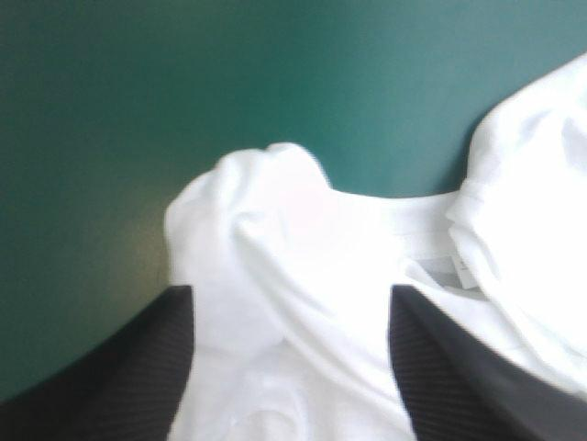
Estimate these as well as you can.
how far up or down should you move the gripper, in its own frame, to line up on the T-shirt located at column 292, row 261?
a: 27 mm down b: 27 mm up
a
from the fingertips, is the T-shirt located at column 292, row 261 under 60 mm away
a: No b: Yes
a
